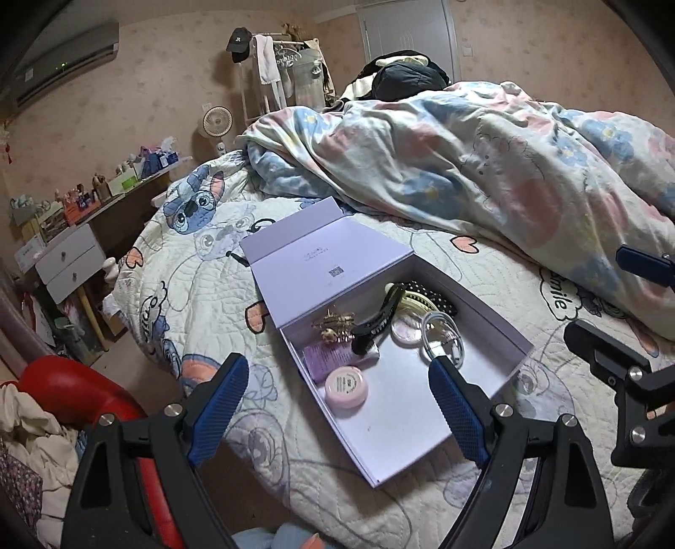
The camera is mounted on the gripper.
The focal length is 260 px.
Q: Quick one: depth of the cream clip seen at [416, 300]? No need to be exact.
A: About 34 centimetres.
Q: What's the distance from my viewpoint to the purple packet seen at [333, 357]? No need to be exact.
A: About 32 centimetres.
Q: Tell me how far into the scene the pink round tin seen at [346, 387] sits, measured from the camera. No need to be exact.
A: About 28 centimetres.
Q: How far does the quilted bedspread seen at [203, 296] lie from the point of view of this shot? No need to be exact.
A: About 44 centimetres.
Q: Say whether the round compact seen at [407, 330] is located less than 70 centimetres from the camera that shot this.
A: Yes.
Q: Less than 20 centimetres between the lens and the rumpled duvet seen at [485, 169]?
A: No.
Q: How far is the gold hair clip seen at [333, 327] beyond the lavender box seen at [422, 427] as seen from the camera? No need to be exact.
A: About 9 centimetres.
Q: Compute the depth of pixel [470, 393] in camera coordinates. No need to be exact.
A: About 8 centimetres.
